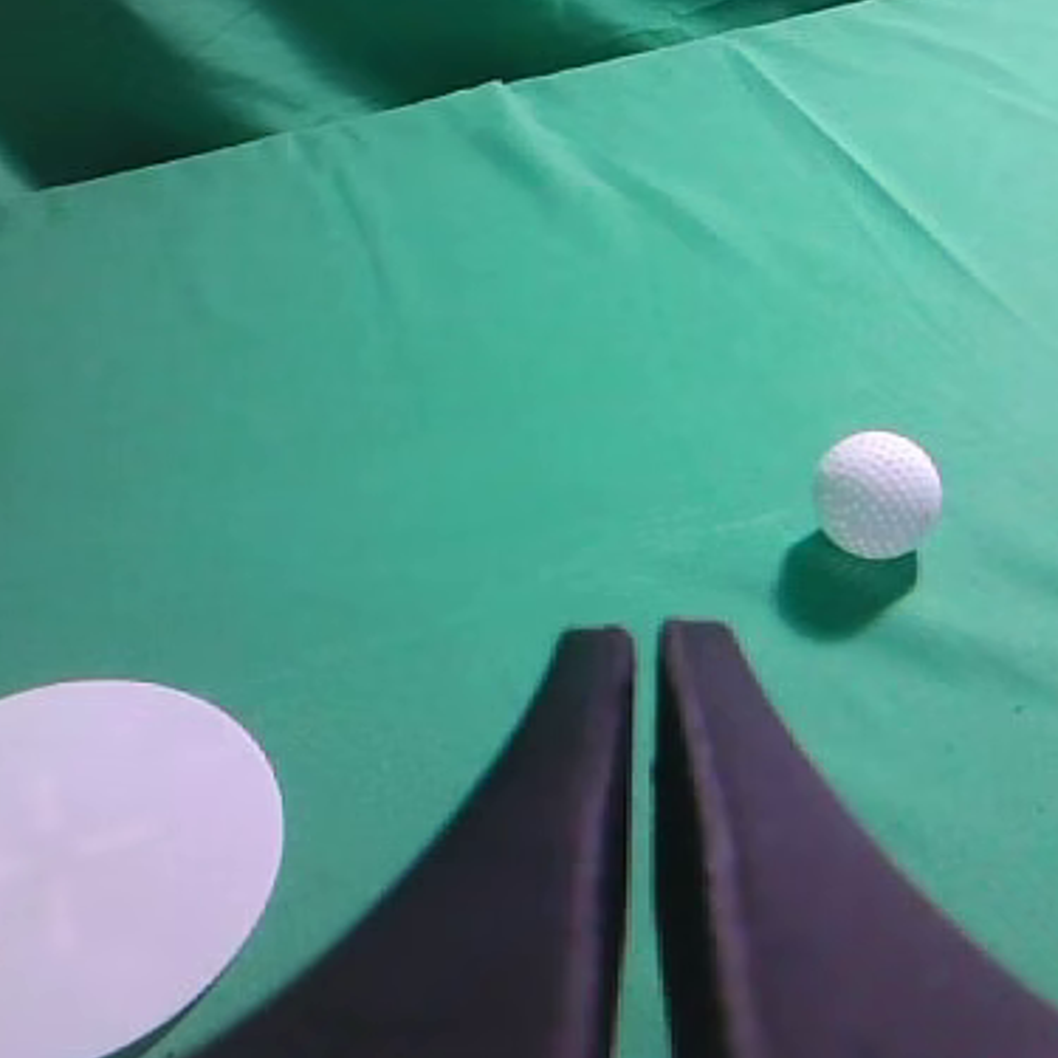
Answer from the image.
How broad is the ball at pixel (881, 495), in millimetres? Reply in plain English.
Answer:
The ball at pixel (881, 495) measures 35mm across.
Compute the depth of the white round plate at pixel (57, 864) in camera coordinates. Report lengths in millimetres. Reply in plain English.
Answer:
The depth of the white round plate at pixel (57, 864) is 338mm.
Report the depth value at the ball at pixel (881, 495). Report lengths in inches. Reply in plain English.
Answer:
Looking through the camera, the ball at pixel (881, 495) is about 15.3in away.
